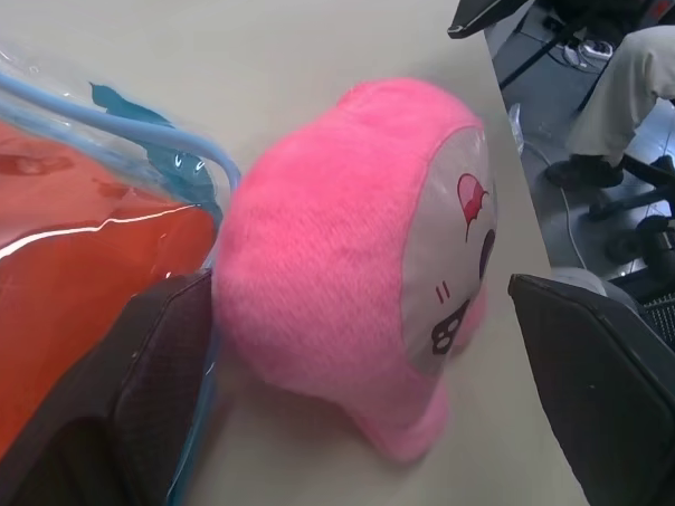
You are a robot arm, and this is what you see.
distance camera the point at [567, 324]
a: 12.9 cm
b: 7.9 cm

b

I'd like the distance from the camera to the point at [243, 349].
a: 4.5 cm
b: 8.7 cm
c: 16.5 cm
d: 31.4 cm

b

Tell me if the point at [390, 483] is nearer to the camera than 20 cm.
a: No
b: Yes

b

